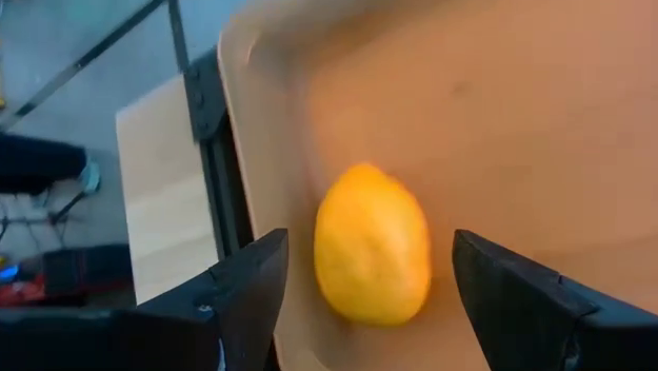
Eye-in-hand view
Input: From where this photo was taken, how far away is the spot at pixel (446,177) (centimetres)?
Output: The camera is 18.4 cm from the spot at pixel (446,177).
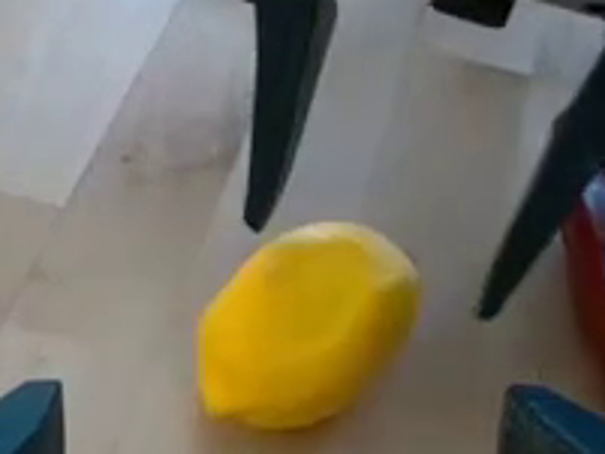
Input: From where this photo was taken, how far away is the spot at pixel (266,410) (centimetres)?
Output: The camera is 25.4 cm from the spot at pixel (266,410).
